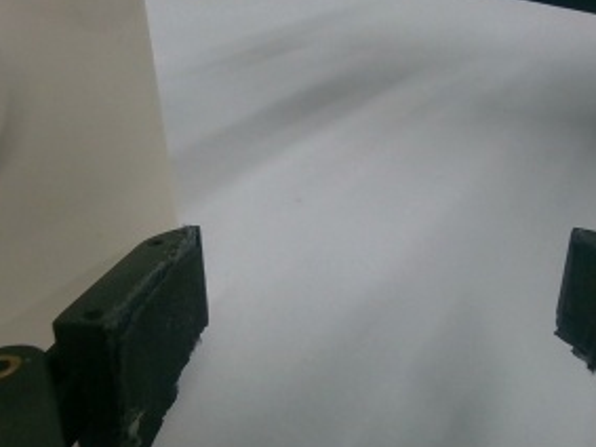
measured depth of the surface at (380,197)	8.4in
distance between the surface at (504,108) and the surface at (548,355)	7.7in
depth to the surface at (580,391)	5.4in
